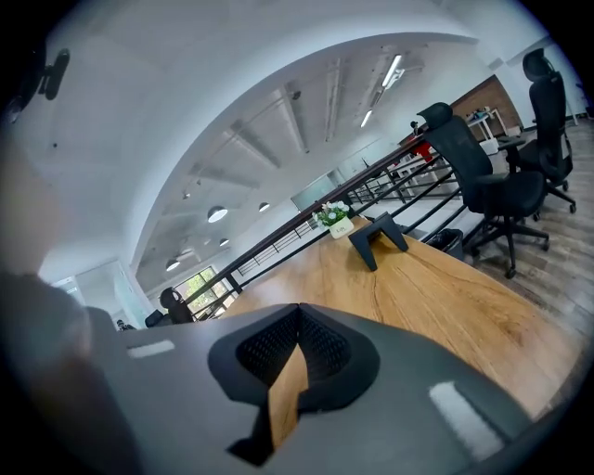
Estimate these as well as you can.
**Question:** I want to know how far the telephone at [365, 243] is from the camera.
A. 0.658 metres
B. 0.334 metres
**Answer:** B

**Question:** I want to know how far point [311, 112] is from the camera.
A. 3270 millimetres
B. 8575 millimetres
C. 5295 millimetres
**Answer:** A

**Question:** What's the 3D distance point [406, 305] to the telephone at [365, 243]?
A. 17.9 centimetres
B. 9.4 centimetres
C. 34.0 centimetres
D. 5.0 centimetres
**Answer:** A

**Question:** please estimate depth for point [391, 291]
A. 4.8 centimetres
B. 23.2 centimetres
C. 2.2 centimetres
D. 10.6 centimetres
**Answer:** B

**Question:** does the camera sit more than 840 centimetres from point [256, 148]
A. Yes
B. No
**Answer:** B

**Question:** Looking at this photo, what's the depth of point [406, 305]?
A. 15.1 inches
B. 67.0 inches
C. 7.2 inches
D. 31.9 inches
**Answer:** C

